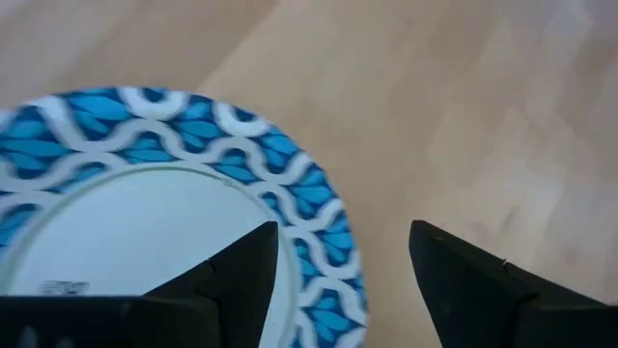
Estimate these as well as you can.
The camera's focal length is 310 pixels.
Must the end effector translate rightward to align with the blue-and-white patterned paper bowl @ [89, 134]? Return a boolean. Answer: False
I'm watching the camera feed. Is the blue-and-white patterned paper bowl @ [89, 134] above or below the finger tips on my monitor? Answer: Above.
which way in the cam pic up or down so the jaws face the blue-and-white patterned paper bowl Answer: Up.
